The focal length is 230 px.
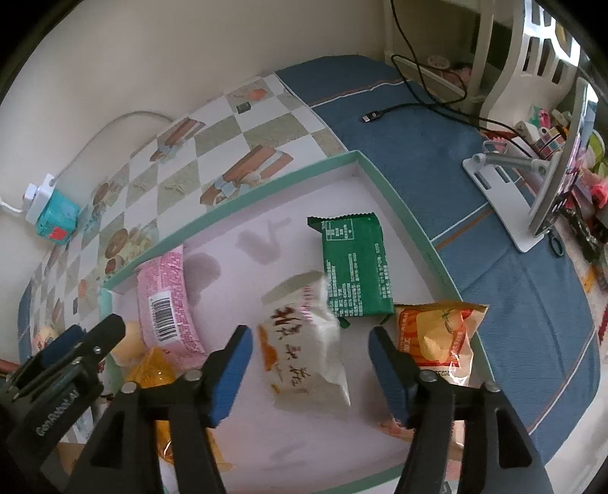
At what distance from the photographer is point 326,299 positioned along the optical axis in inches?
5.40

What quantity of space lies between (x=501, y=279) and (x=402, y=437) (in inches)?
5.89

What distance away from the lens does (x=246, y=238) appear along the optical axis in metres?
0.19

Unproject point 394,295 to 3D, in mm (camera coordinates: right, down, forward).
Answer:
(62, 20, 160)

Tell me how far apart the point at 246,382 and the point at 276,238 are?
0.12m

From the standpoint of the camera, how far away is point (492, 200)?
0.17 m

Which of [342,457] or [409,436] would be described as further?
[342,457]

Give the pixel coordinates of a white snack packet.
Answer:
(304, 341)

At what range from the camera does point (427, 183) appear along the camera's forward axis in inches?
7.38

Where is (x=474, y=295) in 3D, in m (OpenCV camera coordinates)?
(0.132, 0.022, 0.151)

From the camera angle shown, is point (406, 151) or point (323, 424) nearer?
point (323, 424)

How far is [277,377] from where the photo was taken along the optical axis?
136 millimetres

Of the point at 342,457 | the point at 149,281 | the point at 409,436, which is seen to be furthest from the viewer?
the point at 149,281

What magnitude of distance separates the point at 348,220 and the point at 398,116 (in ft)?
0.59

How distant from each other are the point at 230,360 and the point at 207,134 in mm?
306

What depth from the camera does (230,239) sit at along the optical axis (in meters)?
0.20

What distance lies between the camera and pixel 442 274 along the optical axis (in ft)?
0.45

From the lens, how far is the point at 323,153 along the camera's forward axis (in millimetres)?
214

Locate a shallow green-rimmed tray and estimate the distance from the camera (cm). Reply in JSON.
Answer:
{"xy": [395, 197], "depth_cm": 15.7}
